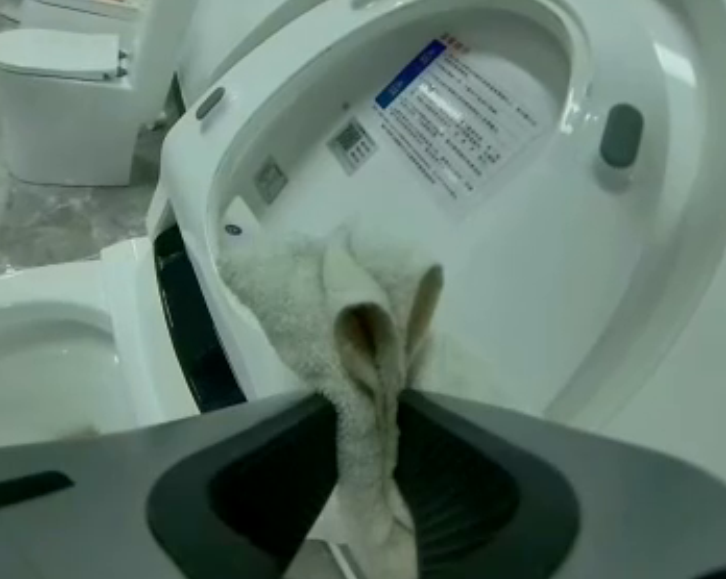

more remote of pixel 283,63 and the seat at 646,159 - pixel 283,63
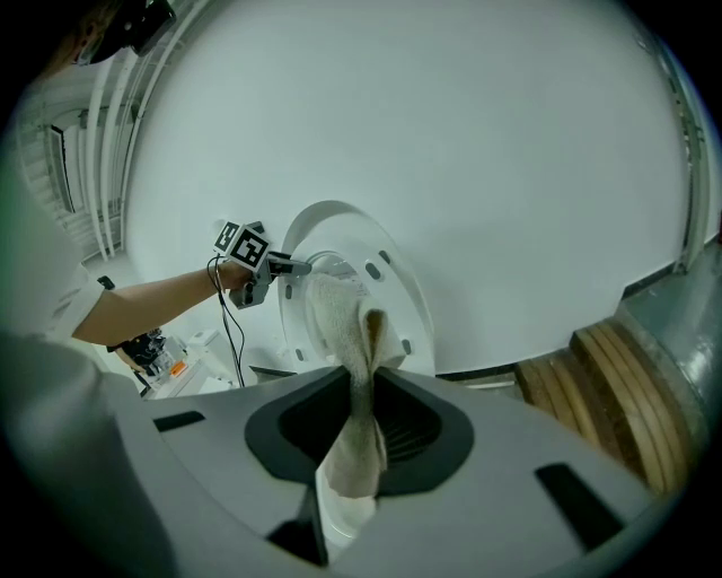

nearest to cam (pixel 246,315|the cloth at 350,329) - the cloth at 350,329
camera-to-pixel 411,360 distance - 15.0 inches
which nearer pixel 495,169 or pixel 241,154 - pixel 495,169
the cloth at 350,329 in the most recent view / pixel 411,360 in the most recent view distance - 13.4 inches
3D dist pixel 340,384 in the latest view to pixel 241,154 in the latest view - 33.1 inches
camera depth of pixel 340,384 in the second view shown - 3.5 inches
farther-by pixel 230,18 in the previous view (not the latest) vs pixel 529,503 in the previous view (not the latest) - 33.5 inches
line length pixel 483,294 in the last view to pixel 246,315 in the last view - 50.6 inches
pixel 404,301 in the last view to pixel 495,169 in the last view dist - 18.7 inches
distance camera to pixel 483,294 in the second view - 21.8 inches
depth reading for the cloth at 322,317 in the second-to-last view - 4.2 inches
